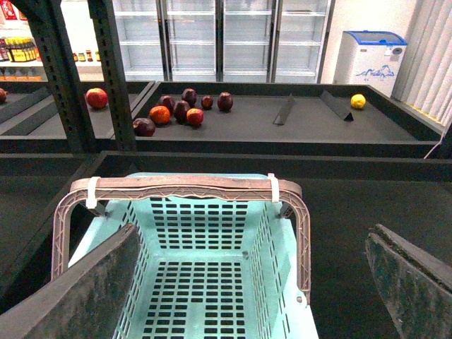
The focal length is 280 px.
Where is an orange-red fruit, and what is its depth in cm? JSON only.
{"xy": [195, 114], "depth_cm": 123.6}
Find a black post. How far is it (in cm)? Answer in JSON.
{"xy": [101, 24], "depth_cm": 68.8}
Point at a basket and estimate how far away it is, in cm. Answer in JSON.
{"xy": [215, 277], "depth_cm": 56.0}
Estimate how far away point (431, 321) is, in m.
0.073
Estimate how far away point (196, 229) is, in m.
0.559
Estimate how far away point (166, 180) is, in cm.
30.9
